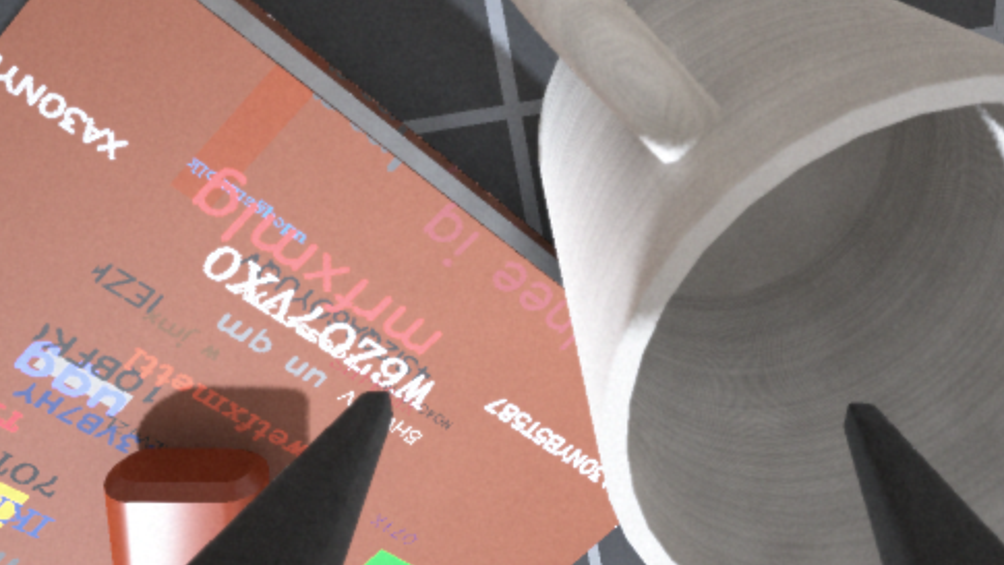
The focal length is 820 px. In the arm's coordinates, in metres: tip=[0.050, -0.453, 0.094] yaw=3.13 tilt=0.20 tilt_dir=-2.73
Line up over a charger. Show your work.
Charger: at (172, 512)
Where the gripper would land: (567, 213)
Offset right in the image ≈ -0.083 m
Offset up in the image ≈ -0.047 m
Image right, in the arm's axes = (cos(yaw), sin(yaw)) = (cos(3.13), sin(3.13)) = (-1.000, 0.012)
Image up, in the arm's axes = (-sin(yaw), cos(yaw)) = (-0.012, -1.000)
Move = offset right × image right + offset up × image up = -0.083 × (-1.000, 0.012) + (-0.047) × (-0.012, -1.000) = (0.084, 0.046) m
New position = tip + move = (0.050, -0.453) + (0.084, 0.046) = (0.134, -0.407) m
Distance to move = √(0.084² + 0.046²) = 0.096 m
Lined up to begin with (within 0.02 m)? 0.096 ≥ 0.02, so no
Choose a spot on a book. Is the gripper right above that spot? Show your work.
Book: at (139, 315)
Where the gripper would land: (567, 213)
Offset right in the image ≈ -0.087 m
Offset up in the image ≈ -0.010 m
Image right, in the arm's axes = (cos(yaw), sin(yaw)) = (cos(3.13), sin(3.13)) = (-1.000, 0.012)
Image up, in the arm's axes = (-sin(yaw), cos(yaw)) = (-0.012, -1.000)
Move = offset right × image right + offset up × image up = -0.087 × (-1.000, 0.012) + (-0.010) × (-0.012, -1.000) = (0.087, 0.009) m
New position = tip + move = (0.050, -0.453) + (0.087, 0.009) = (0.137, -0.444) m
Distance to move = √(0.087² + 0.009²) = 0.087 m
Lined up (within 0.02 m)? 0.087 ≥ 0.02, so no
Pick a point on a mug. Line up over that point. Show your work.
Mug: at (858, 272)
Where the gripper would land: (567, 213)
Offset right in the image ≈ 0.066 m
Offset up in the image ≈ -0.011 m
Image right, in the arm's axes = (cos(yaw), sin(yaw)) = (cos(3.13), sin(3.13)) = (-1.000, 0.012)
Image up, in the arm's axes = (-sin(yaw), cos(yaw)) = (-0.012, -1.000)
Move = offset right × image right + offset up × image up = 0.066 × (-1.000, 0.012) + (-0.011) × (-0.012, -1.000) = (-0.066, 0.012) m
New position = tip + move = (0.050, -0.453) + (-0.066, 0.012) = (-0.016, -0.441) m
Distance to move = √((-0.066)² + 0.012²) = 0.067 m
Lined up to begin with (within 0.02 m)? 0.067 ≥ 0.02, so no
